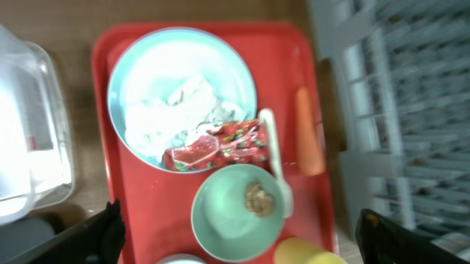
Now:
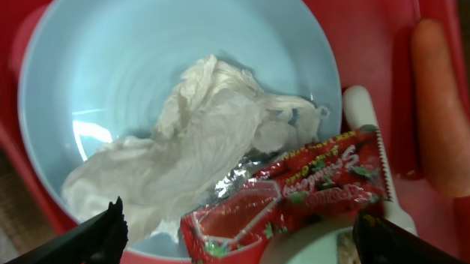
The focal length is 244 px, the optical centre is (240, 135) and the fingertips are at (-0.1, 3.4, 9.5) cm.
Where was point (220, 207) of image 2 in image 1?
[186, 148]
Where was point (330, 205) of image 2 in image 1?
[242, 157]
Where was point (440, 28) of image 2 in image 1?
[308, 92]
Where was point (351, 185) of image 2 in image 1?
[253, 148]
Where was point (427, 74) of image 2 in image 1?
[299, 111]
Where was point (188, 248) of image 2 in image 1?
[166, 164]
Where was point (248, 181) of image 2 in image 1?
[203, 134]
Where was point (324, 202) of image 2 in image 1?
[239, 155]
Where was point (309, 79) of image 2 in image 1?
[243, 97]
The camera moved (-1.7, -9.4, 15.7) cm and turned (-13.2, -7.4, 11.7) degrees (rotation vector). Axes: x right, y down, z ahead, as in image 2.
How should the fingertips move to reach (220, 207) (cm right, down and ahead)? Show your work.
In image 1: (186, 148)
Lens distortion: small
Corrected for the turn = (186, 148) rotated by (13.2, 7.4, -11.7) degrees = (216, 99)
Parallax in y = 99 - 207 = -108 px
Pixels from centre = 99 - 135 = -36 px
Depth = (focal length * move down - pixels from centre * move ahead) / parallax = (244 * (-9.4) - (-36) * 15.7) / (-108) = (-2293.6 - (-565.2)) / (-108) = -1728.4 / (-108) = 16.0 cm
Right of the camera = (x - centre x) * depth / focal length = (220 - 240) * 16.0 / 244 = -1.3 cm
Down from the camera = (y - centre y) * depth / focal length = (207 - 135) * 16.0 / 244 = 4.7 cm
From the fingertips = (right, down, depth) - fingertips = (-1.3, 4.7, 16.0) - (-0.1, 3.4, 9.5) = (-1.2, 1.3, 6.5) cm
Would closing now pinch that exact spot? no
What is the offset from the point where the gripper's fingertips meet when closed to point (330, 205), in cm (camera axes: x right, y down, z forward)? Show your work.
In image 1: (242, 157)
Lens distortion: small
Corrected for the turn = (242, 157) rotated by (13.2, 7.4, -11.7) degrees = (272, 97)
Parallax in y = 97 - 205 = -108 px
Pixels from centre = 97 - 135 = -38 px
Depth = (focal length * move down - pixels from centre * move ahead) / parallax = (244 * (-9.4) - (-38) * 15.7) / (-108) = (-2293.6 - (-596.6)) / (-108) = -1697 / (-108) = 15.7 cm
Right of the camera = (x - centre x) * depth / focal length = (330 - 240) * 15.7 / 244 = 5.8 cm
Down from the camera = (y - centre y) * depth / focal length = (205 - 135) * 15.7 / 244 = 4.5 cm
From the fingertips = (right, down, depth) - fingertips = (5.8, 4.5, 15.7) - (-0.1, 3.4, 9.5) = (5.9, 1.1, 6.2) cm
Would closing now pinch that exact spot? no
